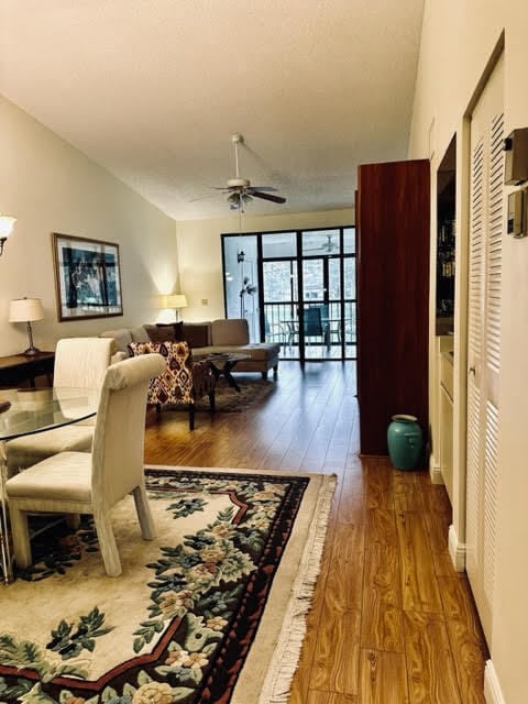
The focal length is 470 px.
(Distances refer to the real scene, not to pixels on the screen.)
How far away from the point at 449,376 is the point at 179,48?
3499 millimetres

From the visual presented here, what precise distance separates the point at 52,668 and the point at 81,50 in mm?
4421

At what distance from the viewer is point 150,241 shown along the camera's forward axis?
785 cm

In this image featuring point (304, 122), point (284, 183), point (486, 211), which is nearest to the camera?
point (486, 211)

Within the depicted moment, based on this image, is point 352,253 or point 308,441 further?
point 352,253

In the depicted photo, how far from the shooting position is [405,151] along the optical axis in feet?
19.3

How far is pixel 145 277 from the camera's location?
7.72 metres

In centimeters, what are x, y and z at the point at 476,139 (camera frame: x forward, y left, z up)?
(177, -80, 80)

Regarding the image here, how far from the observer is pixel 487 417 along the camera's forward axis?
5.22 ft

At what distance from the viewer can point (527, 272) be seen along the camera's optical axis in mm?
1072

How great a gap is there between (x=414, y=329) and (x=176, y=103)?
3.40 m

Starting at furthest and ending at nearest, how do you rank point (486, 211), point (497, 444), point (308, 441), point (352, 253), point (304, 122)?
point (352, 253), point (304, 122), point (308, 441), point (486, 211), point (497, 444)

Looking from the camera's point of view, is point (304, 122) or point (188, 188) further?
point (188, 188)

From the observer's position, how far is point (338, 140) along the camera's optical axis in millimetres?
5629

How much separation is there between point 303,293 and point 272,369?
1.96 meters

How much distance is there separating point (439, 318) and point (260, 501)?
163 centimetres

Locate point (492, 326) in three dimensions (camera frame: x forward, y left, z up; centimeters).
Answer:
(154, -74, 8)

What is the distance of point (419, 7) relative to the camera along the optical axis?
343cm

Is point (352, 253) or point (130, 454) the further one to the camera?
point (352, 253)

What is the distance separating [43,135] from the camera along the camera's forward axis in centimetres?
522

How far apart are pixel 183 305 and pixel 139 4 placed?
5.23 meters

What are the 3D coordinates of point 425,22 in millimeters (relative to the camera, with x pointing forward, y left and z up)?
(3389, -1160, 2372)

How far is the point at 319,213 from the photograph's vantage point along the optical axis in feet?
27.7
